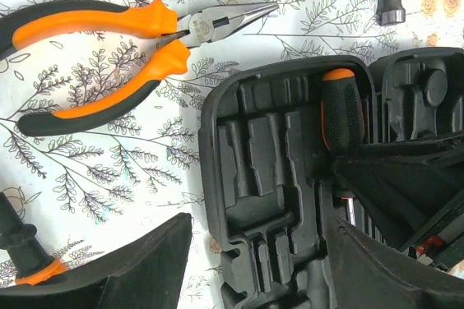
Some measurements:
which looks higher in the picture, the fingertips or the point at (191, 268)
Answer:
the fingertips
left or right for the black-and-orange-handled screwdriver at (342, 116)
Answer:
right
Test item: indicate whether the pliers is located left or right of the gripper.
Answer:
left
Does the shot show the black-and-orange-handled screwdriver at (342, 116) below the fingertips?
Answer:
no
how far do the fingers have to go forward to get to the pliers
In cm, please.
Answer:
6 cm
